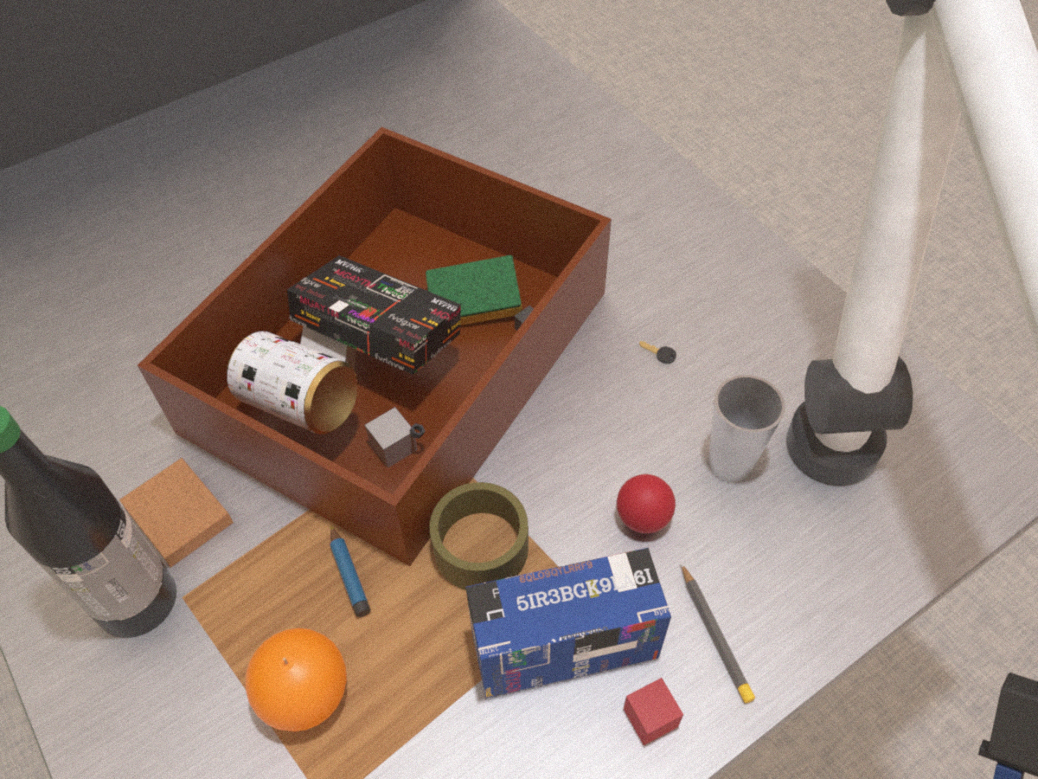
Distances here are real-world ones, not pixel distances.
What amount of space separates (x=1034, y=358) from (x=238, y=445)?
1708 mm

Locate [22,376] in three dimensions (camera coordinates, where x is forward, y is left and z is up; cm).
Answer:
(105.4, 54.8, 1.5)

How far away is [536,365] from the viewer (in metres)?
1.001

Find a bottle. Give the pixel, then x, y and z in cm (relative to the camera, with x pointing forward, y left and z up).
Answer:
[82, 537], at (73.6, 33.7, -11.4)

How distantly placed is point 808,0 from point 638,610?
8.025ft

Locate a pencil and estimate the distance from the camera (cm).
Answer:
[718, 637], 86.1 cm

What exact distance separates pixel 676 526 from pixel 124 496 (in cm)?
54.4

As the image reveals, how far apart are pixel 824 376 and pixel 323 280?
51.0 centimetres

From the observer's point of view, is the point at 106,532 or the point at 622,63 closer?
the point at 106,532

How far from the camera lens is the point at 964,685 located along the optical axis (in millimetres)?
1587

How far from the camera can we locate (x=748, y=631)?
0.874 metres

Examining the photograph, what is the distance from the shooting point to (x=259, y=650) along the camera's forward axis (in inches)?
31.59

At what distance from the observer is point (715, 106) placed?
246.2 centimetres

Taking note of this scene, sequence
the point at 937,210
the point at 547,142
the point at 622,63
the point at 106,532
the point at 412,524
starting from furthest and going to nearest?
the point at 622,63 > the point at 937,210 > the point at 547,142 > the point at 412,524 > the point at 106,532

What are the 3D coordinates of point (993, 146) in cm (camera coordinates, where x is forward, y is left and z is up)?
(62.7, -31.2, 15.9)

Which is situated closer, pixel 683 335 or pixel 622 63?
pixel 683 335

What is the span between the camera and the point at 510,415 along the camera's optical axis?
39.16 inches

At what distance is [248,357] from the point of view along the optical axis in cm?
92.1

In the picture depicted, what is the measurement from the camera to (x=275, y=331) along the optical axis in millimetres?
1077
